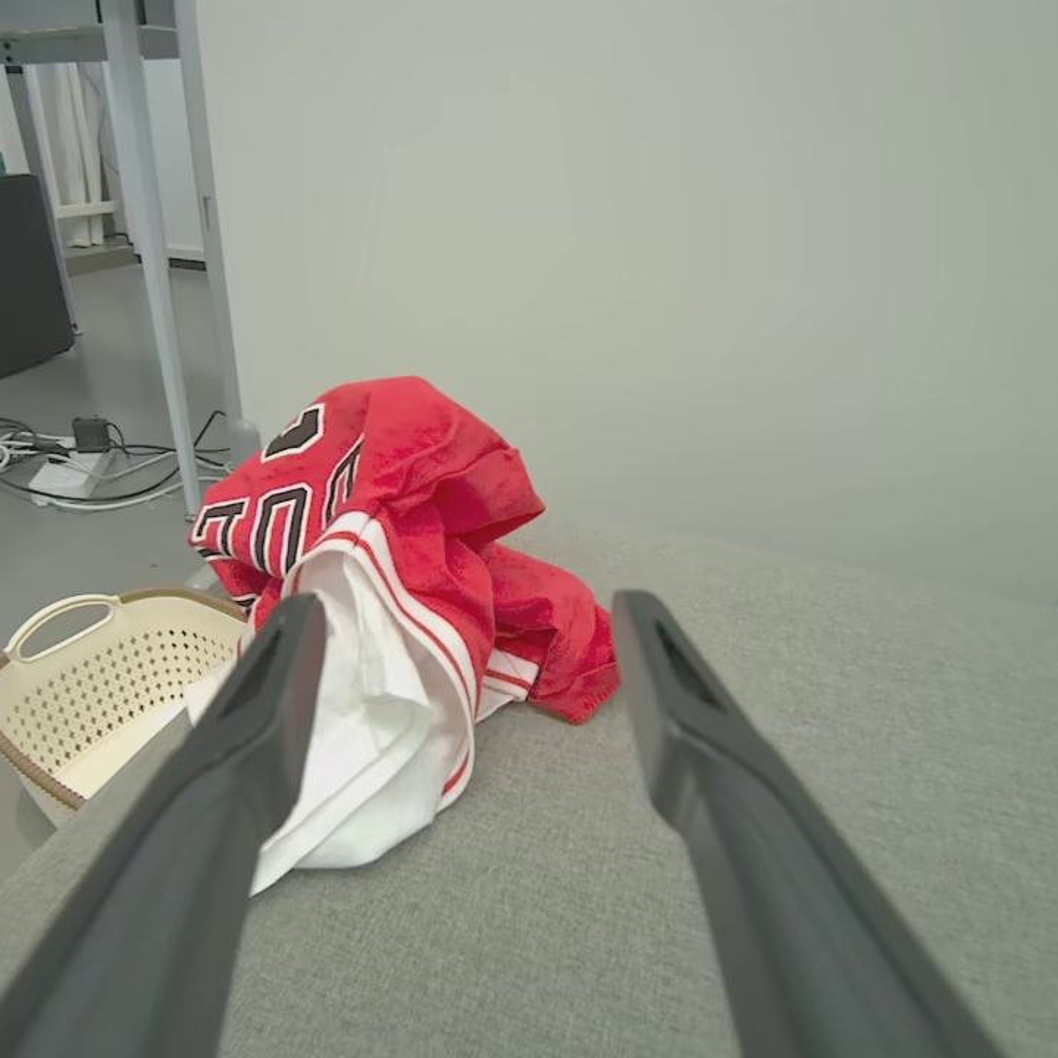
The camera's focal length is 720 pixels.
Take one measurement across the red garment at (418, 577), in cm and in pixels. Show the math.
True size ≈ 16.2 cm
Edge pixels: (289, 423), (520, 698)
Size in the image = √((520 - 289)² + (698 - 423)²) = 359 px
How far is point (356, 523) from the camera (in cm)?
24.7
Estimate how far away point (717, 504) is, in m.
0.77
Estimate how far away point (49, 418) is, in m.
1.56
